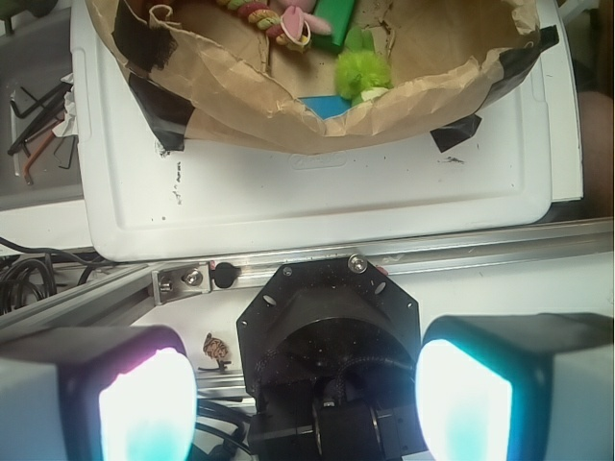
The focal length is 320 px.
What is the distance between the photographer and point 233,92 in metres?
0.133

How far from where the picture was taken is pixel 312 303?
22.0 cm

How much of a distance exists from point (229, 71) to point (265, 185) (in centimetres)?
12.7

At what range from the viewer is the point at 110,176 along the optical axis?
255 mm

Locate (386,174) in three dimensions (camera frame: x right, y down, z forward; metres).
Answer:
(0.075, -0.049, 0.252)

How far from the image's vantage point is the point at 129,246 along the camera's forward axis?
260mm

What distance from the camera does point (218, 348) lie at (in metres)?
0.291

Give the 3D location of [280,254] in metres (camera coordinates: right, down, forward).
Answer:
(-0.010, 0.015, 0.260)

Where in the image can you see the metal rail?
[462, 252]

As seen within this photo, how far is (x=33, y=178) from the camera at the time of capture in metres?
0.322

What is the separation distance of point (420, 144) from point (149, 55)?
0.664ft

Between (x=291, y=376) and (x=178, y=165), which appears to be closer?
(x=291, y=376)

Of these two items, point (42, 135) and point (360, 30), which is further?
point (42, 135)

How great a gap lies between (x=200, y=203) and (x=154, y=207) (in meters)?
0.039

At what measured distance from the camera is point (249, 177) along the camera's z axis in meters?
0.255

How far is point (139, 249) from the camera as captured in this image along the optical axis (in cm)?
26.0

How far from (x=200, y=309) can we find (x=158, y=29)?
0.229 m
